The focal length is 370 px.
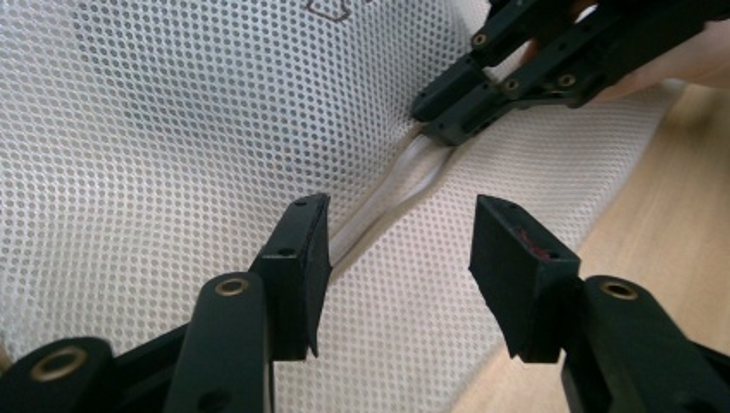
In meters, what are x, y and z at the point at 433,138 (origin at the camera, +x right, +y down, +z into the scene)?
(0.037, -0.036, 0.198)

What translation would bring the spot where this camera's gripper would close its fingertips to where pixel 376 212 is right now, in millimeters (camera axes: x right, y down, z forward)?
(-4, -3, 74)

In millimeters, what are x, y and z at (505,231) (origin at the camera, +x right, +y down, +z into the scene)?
(33, 6, 86)

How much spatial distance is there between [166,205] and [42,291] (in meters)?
0.056

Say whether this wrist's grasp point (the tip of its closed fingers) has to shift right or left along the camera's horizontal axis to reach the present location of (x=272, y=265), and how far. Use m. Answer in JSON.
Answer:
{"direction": "left", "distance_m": 0.029}

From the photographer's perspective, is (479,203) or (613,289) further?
(479,203)

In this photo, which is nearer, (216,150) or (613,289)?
(613,289)

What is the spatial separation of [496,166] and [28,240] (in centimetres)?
22.3

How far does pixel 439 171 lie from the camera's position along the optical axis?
0.202 m

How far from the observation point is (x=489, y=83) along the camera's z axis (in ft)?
0.565

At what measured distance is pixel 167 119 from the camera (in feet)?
0.561

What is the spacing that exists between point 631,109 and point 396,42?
0.167 metres

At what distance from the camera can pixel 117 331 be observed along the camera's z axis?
0.143 meters

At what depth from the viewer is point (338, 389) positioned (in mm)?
150

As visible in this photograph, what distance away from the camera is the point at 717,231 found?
21.9 centimetres

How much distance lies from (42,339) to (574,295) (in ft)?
0.593

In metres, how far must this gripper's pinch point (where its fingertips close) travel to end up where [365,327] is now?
0.070

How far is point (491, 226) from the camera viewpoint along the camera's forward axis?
9.4cm

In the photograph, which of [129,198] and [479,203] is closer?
[479,203]

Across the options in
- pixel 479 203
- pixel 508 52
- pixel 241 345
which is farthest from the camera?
pixel 508 52

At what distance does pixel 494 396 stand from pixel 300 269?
13.6 cm

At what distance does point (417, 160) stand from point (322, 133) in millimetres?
54

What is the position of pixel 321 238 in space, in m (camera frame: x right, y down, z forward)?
(-0.011, 0.008, 0.096)

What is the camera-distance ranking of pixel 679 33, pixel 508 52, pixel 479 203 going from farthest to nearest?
pixel 508 52, pixel 679 33, pixel 479 203

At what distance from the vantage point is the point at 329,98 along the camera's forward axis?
0.176 meters

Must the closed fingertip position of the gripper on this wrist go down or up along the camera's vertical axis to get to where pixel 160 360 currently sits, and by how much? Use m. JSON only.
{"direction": "down", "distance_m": 0.020}

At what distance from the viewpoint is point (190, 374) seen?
51 mm
